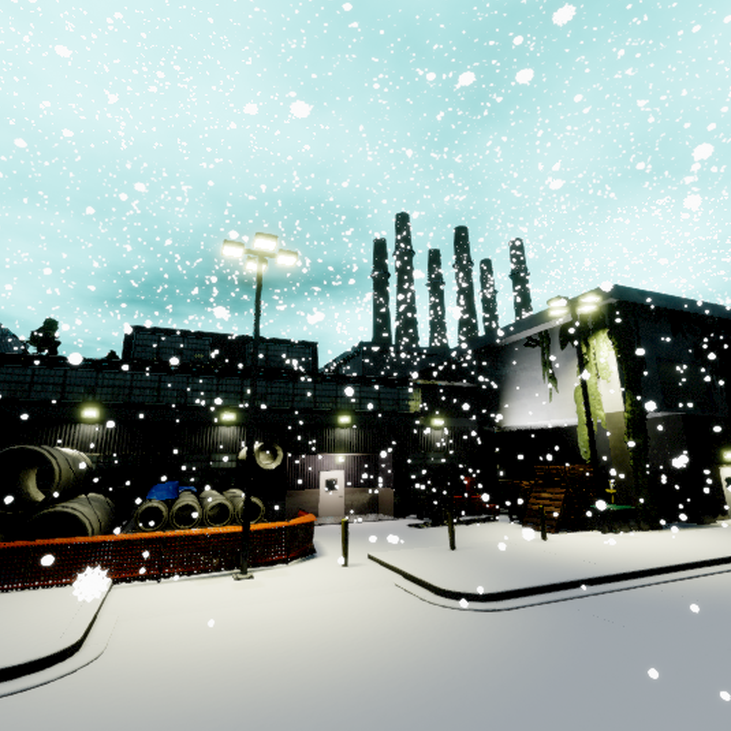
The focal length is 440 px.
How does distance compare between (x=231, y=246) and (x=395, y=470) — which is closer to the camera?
(x=231, y=246)

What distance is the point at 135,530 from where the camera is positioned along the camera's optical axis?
585 inches

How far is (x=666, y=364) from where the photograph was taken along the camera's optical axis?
72.5 feet

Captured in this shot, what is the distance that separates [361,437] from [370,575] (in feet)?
40.1

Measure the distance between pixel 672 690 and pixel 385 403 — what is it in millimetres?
19702

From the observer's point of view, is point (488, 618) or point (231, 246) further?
point (231, 246)

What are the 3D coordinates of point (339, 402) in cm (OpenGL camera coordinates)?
(-145, -208, -2464)

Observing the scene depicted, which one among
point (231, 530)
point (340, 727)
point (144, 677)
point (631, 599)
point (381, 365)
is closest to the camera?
point (340, 727)

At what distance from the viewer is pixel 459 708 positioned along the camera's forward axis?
19.9 ft

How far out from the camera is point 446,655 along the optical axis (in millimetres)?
7675

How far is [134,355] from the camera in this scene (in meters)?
23.8

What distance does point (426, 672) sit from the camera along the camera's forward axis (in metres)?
7.06

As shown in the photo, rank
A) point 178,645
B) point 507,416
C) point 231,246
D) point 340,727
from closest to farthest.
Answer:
point 340,727, point 178,645, point 231,246, point 507,416

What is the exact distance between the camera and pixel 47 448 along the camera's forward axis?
1320cm

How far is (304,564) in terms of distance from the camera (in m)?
13.9

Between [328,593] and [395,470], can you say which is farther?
[395,470]

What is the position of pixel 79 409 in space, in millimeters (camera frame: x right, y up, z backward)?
(-12773, -1966, -19692)

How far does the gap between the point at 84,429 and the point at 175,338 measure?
703 cm

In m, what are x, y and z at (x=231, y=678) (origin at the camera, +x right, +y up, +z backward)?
(-2.06, -4.82, -6.97)

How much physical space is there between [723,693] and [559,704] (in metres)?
2.01

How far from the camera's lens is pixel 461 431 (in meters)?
27.2

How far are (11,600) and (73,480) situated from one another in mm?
5074

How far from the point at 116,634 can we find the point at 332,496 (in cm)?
1697
